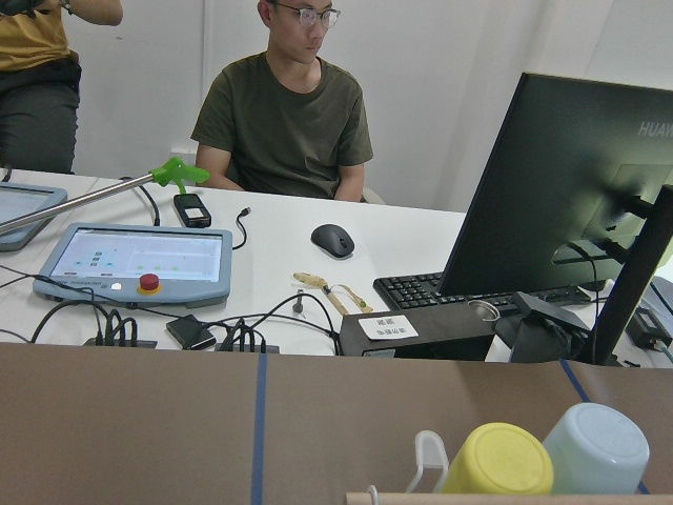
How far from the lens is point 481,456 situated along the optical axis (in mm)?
314

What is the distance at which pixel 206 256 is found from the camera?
0.881m

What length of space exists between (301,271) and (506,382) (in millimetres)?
451

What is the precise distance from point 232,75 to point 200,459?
44.04 inches

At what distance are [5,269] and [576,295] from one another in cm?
106.7

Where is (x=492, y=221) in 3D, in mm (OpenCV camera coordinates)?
(205, -39, 645)

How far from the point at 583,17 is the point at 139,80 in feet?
6.005

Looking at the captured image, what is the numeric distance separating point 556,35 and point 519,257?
5.125 feet

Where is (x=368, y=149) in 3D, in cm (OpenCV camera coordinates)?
(9.4, -31.0, 149.2)

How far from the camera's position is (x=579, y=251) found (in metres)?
0.742

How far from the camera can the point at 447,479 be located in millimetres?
337

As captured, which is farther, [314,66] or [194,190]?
[314,66]

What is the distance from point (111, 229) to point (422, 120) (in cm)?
188.6

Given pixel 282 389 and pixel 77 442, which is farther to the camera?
pixel 282 389

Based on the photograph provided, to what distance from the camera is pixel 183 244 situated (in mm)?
904

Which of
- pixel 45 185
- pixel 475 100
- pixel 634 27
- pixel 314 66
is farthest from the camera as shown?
pixel 475 100

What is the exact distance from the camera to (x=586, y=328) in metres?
0.863

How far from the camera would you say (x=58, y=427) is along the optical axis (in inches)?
18.00

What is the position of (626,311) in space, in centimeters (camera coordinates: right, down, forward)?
(42.8, 9.1, 72.1)

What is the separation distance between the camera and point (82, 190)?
42.54 inches

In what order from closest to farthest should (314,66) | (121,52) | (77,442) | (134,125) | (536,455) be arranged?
(536,455), (77,442), (314,66), (121,52), (134,125)

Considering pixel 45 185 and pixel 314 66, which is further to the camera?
pixel 314 66

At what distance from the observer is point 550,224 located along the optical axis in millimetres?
683
